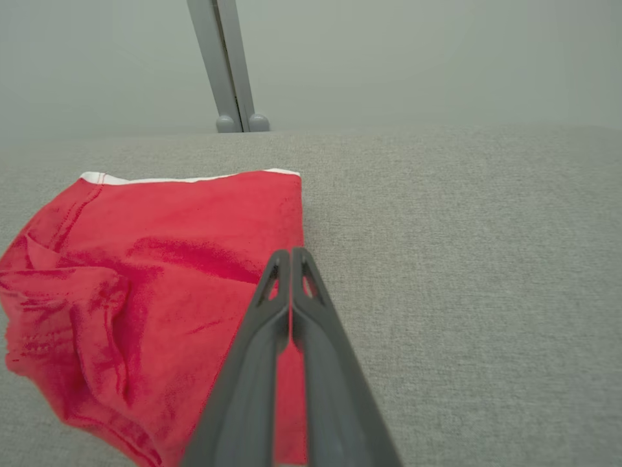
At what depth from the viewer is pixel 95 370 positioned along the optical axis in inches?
4.68

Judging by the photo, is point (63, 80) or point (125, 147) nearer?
point (125, 147)

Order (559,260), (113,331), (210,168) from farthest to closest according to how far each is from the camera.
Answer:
(210,168) > (559,260) > (113,331)

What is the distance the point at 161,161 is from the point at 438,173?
263 mm

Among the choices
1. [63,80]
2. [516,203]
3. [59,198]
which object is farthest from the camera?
[63,80]

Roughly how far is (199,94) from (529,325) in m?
0.621

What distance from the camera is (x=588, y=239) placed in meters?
0.234

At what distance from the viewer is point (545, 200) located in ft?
0.849

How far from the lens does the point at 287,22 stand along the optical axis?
20.05 inches

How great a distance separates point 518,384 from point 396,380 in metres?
0.061

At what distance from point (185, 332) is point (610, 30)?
2.359ft

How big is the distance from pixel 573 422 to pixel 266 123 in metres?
0.612

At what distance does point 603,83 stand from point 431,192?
54.0cm

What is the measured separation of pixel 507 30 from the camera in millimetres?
510

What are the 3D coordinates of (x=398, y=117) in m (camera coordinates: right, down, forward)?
(0.166, -0.221, 0.624)

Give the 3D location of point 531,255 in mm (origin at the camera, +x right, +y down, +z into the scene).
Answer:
(145, 15, 223)

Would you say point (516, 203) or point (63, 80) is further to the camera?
point (63, 80)

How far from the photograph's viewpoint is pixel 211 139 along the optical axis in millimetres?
344

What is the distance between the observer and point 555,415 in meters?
0.161

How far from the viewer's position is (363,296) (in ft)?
0.664

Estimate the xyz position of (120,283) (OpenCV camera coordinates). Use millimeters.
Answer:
(-89, 23, 142)

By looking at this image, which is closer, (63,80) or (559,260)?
(559,260)

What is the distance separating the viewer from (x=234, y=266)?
6.47 inches
